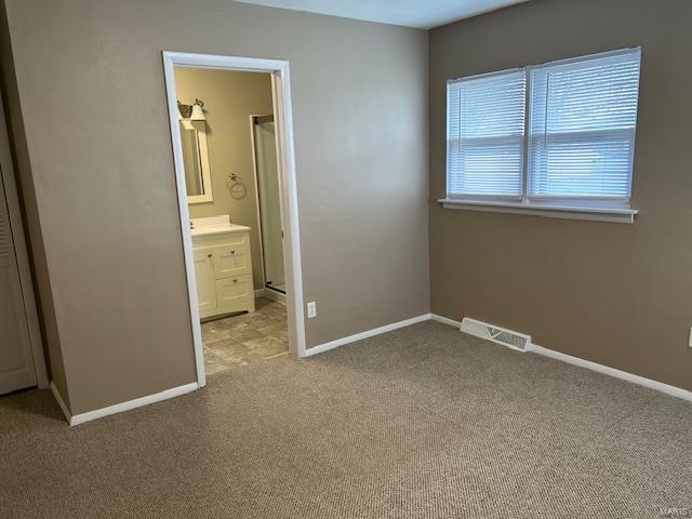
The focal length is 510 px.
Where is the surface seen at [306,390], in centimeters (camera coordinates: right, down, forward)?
(-24, 81, 318)

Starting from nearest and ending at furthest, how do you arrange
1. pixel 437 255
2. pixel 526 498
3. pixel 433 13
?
pixel 526 498 → pixel 433 13 → pixel 437 255

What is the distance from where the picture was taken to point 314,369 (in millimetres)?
3498

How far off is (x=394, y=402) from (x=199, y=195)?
9.30 feet

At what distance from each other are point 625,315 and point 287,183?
2.28 meters

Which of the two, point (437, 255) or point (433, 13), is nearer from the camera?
point (433, 13)

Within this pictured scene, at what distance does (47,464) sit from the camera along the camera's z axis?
251 centimetres

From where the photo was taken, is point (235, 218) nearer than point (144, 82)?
No

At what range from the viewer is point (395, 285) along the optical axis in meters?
4.17

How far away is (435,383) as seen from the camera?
3221 mm

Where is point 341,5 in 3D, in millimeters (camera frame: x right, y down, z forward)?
(-31, -1593, 3232)

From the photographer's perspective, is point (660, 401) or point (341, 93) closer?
point (660, 401)

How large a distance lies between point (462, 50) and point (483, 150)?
2.46 ft

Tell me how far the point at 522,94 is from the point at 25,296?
3.47 metres

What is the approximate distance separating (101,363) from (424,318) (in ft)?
8.36

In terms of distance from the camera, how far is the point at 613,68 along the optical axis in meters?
2.94

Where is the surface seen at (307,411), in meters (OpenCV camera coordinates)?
(-0.22, 0.86, 2.93)

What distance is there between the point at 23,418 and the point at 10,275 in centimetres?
87

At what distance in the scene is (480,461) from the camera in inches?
94.8

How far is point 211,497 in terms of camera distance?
2.21 metres

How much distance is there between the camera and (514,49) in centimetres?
343

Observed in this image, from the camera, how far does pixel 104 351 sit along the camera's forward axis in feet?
9.48

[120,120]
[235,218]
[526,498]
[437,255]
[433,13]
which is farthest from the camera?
[235,218]
